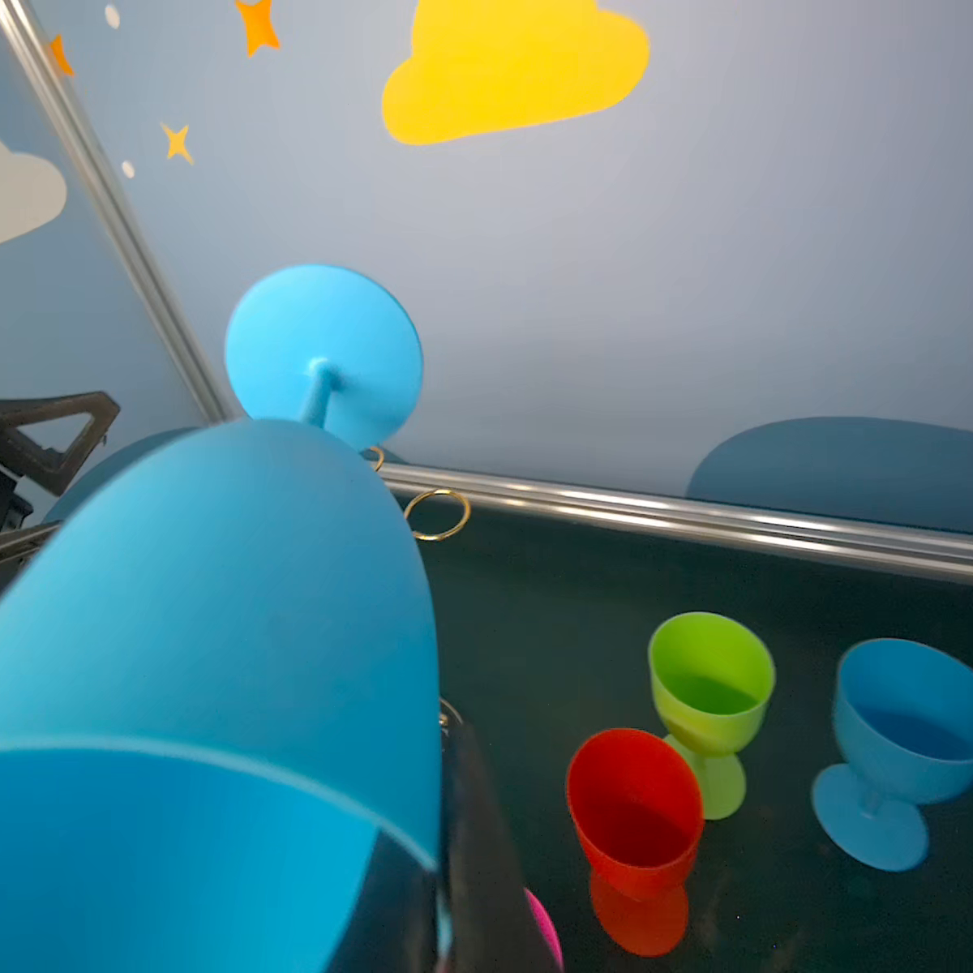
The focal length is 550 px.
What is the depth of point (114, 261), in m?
0.837
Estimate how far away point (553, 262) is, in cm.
58.9
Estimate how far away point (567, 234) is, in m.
0.566
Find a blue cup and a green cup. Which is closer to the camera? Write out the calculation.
Blue cup: at (917, 711), depth ≈ 40.1 cm
Green cup: at (711, 663), depth ≈ 45.8 cm
Comparison: 40.1 < 45.8
Answer: blue cup
